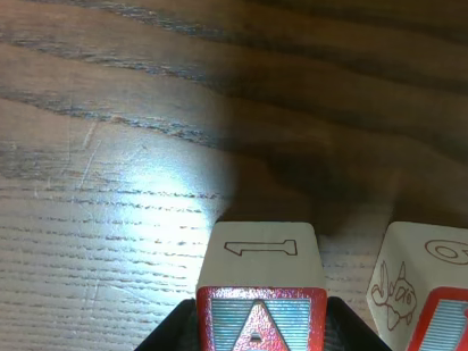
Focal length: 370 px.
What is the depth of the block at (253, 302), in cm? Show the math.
Real size ≈ 2.9 cm
Endpoints: (198, 302), (325, 302)
Size in the image = 325 - 198 = 127 px
Depth = focal length · real size / size in the image = 370 · 2.9 / 127 = 8.4 cm
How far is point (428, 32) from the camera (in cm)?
8.8
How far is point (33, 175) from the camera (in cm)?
10.4
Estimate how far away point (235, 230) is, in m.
0.104
